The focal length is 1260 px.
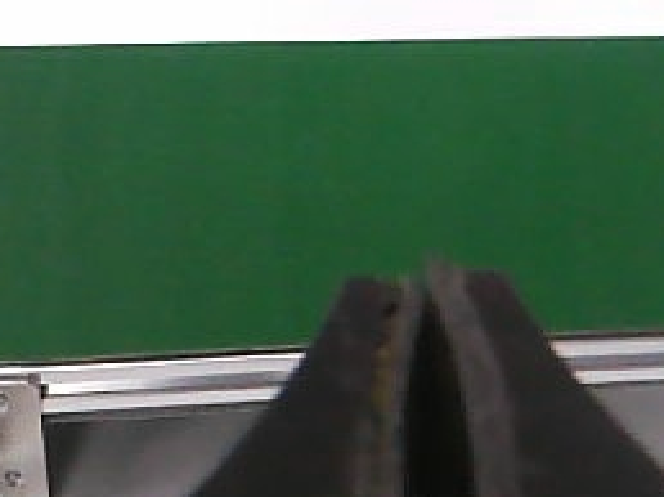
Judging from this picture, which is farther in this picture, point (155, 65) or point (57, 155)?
point (155, 65)

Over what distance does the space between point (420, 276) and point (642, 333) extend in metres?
0.271

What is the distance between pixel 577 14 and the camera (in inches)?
24.32

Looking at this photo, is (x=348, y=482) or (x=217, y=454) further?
(x=217, y=454)

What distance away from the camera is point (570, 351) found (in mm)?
384

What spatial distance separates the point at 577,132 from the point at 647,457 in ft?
1.215

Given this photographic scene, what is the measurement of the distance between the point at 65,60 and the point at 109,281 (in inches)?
4.42

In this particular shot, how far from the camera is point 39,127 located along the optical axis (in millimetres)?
438

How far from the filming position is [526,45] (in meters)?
0.481

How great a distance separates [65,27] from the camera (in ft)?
1.941

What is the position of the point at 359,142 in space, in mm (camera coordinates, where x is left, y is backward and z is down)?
(-9, -438, -36)

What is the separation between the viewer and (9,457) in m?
0.386

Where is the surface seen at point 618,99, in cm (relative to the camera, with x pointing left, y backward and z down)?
(-10.6, -45.9, -5.4)

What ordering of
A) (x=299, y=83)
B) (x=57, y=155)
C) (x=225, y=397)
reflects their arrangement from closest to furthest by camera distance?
1. (x=225, y=397)
2. (x=57, y=155)
3. (x=299, y=83)

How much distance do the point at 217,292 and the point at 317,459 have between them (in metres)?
0.303

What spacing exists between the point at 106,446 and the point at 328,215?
4.14 inches

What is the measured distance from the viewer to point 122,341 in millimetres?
373

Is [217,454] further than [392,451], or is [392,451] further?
[217,454]

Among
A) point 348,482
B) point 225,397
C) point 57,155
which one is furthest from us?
point 57,155

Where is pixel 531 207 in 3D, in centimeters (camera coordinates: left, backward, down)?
(-6.6, -41.7, -1.3)

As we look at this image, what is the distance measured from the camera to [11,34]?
585 mm

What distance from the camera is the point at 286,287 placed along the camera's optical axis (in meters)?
0.390

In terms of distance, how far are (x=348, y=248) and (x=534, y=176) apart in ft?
0.240
